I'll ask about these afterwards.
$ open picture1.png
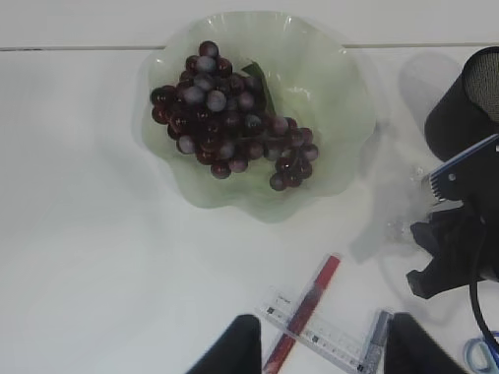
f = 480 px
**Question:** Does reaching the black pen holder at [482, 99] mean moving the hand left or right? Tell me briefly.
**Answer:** Right, no doubt.

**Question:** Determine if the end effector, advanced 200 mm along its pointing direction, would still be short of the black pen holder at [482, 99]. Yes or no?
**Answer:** Yes

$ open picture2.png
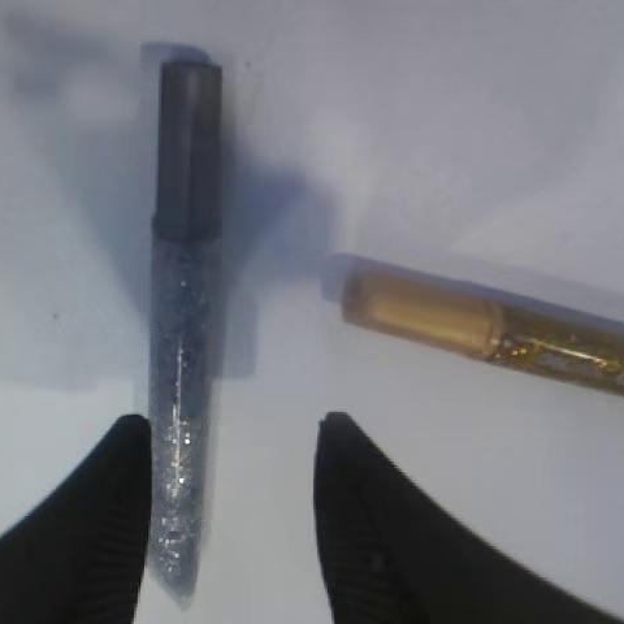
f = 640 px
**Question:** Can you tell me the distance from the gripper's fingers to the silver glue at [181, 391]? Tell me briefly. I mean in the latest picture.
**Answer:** That's about 25 mm.

